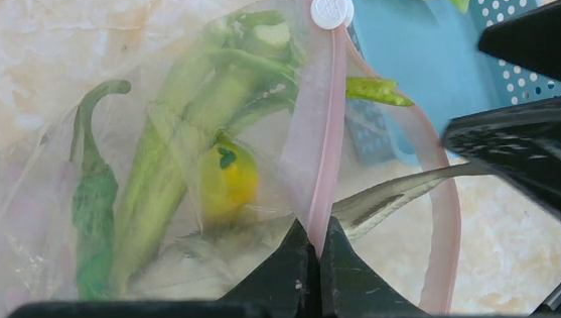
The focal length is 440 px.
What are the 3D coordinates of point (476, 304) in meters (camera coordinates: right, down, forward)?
(0.202, 0.149, 0.427)

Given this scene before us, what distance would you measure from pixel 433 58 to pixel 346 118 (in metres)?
0.132

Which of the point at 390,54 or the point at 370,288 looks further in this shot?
the point at 390,54

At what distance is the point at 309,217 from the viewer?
12.5 centimetres

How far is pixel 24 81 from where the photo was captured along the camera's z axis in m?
0.373

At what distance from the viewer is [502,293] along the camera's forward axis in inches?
17.14

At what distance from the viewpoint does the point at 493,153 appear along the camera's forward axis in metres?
0.160

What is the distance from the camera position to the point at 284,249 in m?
0.110

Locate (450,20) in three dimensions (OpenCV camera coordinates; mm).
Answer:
(194, -157, 483)

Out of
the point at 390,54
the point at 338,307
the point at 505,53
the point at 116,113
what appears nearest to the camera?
the point at 338,307

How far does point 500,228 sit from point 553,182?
1.094 ft

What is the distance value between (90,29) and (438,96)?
0.345m

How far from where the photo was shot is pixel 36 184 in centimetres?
35.9

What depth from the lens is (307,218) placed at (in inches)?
4.87

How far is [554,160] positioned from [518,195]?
360mm

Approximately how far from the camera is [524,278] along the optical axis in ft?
1.459

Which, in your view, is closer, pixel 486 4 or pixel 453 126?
pixel 453 126

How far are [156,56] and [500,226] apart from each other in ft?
1.270

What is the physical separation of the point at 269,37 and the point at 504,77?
1.264 ft

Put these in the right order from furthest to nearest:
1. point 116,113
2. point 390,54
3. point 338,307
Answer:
point 390,54
point 116,113
point 338,307

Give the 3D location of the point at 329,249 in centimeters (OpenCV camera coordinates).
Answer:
(1.3, 2.3, 11.0)

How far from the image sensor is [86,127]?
371mm

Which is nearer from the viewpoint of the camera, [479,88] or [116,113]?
[116,113]
